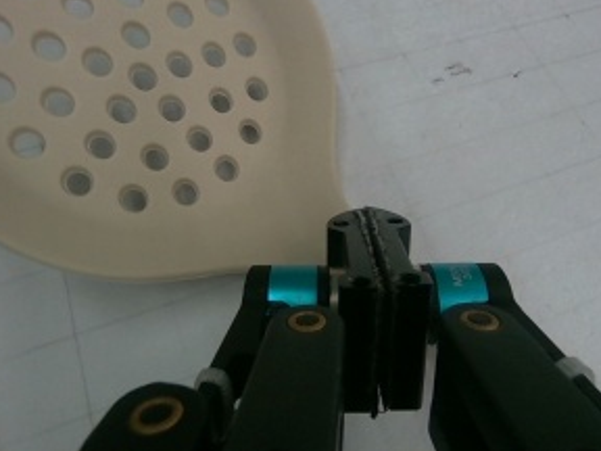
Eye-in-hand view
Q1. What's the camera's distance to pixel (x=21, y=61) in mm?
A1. 97 mm

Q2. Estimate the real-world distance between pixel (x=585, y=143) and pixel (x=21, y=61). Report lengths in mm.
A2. 158 mm

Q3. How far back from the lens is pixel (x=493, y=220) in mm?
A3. 129 mm

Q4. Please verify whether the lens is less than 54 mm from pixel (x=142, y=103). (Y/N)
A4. N

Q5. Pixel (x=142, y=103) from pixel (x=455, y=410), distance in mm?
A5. 90 mm

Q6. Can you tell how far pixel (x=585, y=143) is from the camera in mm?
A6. 144 mm

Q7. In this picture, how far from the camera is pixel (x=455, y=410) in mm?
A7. 66 mm

